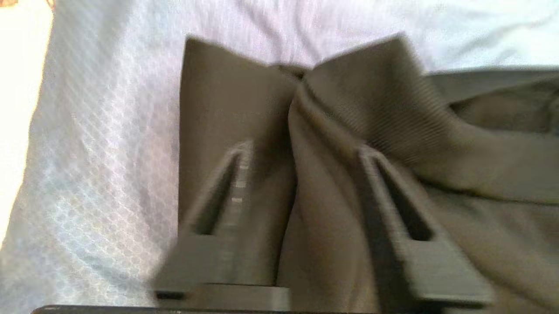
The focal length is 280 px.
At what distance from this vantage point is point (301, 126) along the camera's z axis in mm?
208

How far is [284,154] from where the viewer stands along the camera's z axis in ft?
0.73

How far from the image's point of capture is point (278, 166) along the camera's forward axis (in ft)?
0.72
